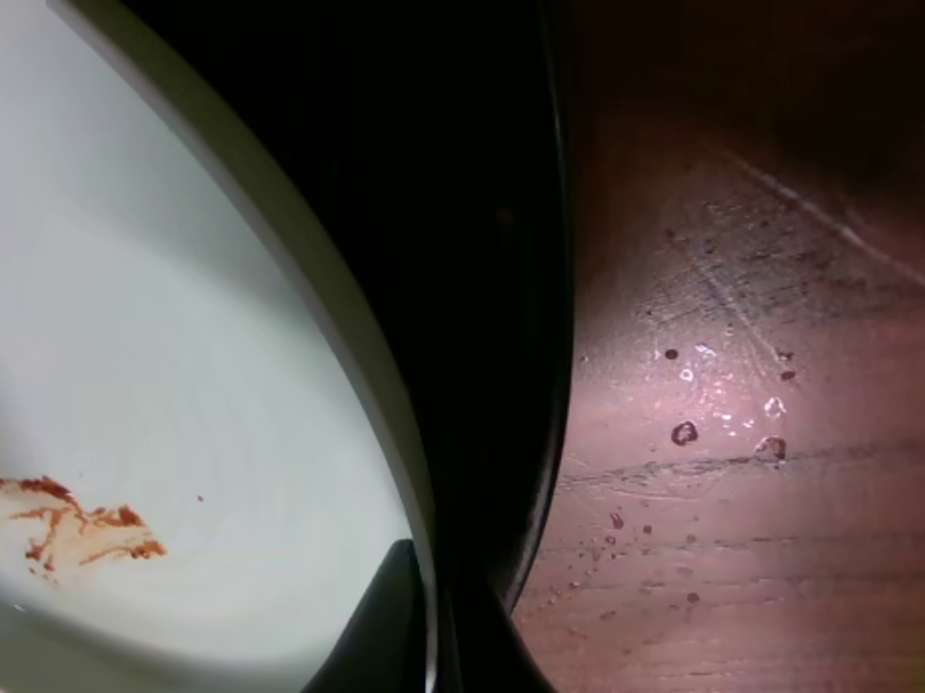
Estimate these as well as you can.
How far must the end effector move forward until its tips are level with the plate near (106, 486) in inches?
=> I'd say 1.7 in.
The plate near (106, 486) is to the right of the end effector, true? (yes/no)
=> no
